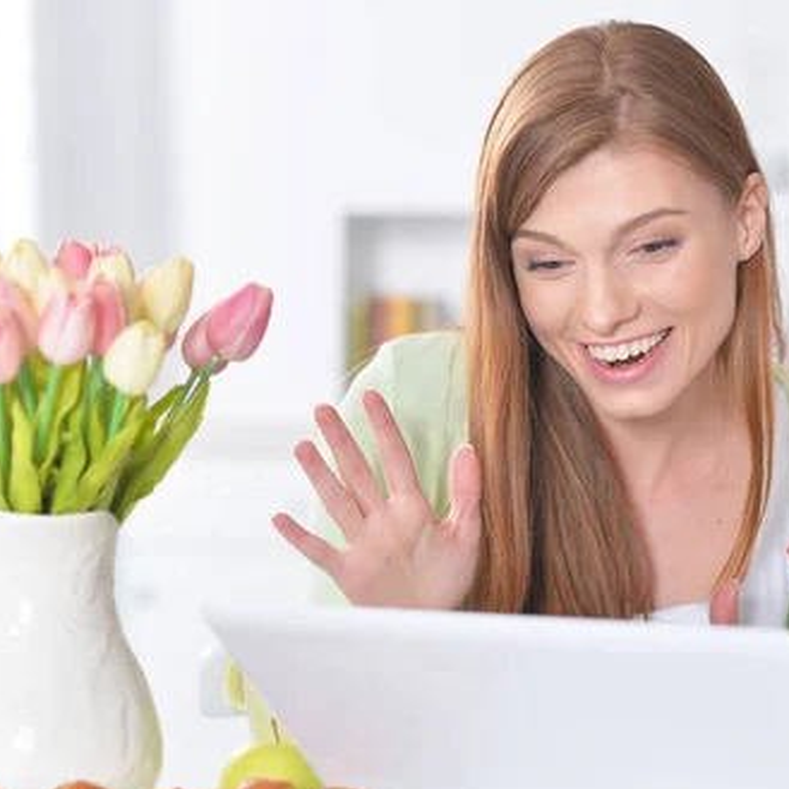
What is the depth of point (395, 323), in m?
4.484
